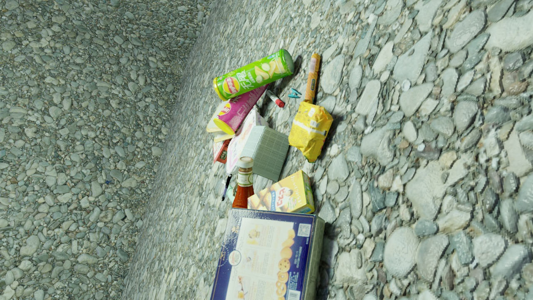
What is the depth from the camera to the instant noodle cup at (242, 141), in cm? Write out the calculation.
Edge pixels: (264, 118), (226, 172)
Real size parallel to the image plane ~ 18.3 cm
Apparent size = sqrt((264 - 226)**2 + (172 - 118)**2) = 66 px
Focal length ~ 380 px
Depth = focal length * real size / apparent size = 380 * 18.3 / 66 = 105.4 cm
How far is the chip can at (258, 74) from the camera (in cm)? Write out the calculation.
Edge pixels: (215, 91), (292, 58)
Real size parallel to the image plane ~ 22.6 cm
Apparent size = sqrt((292 - 215)**2 + (91 - 58)**2) = 84 px
Depth = focal length * real size / apparent size = 380 * 22.6 / 84 = 102.2 cm
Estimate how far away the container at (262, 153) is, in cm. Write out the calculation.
Edge pixels: (273, 129), (256, 174)
Real size parallel to the image plane ~ 11.4 cm
Apparent size = sqrt((273 - 256)**2 + (174 - 129)**2) = 48 px
Depth = focal length * real size / apparent size = 380 * 11.4 / 48 = 90.2 cm
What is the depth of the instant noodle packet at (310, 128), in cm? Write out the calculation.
Edge pixels: (323, 107), (305, 157)
Real size parallel to the image plane ~ 10.8 cm
Apparent size = sqrt((323 - 305)**2 + (157 - 107)**2) = 53 px
Depth = focal length * real size / apparent size = 380 * 10.8 / 53 = 77.4 cm
